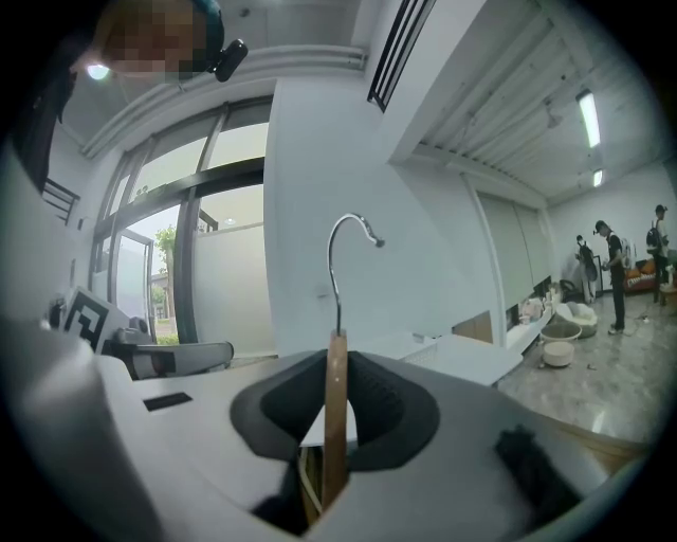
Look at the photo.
Relative to the camera, point (419, 262) sits at a depth of 1.3 m.
From the viewpoint of this photo, point (391, 331) is 1.1 m away.
Point (310, 142) appears at a camera distance of 1.3 m.
Looking through the camera, point (259, 163) is about 1.4 m away.
Measured point to point, point (310, 142) and point (391, 331) are 1.8 m apart.
Measured from the camera, point (233, 263) is 1.3 m away.
The 3D distance between point (458, 213) and point (229, 306) comes to 2.5 m.
The direct distance between point (233, 263) and point (259, 163) works out to 1.1 m.
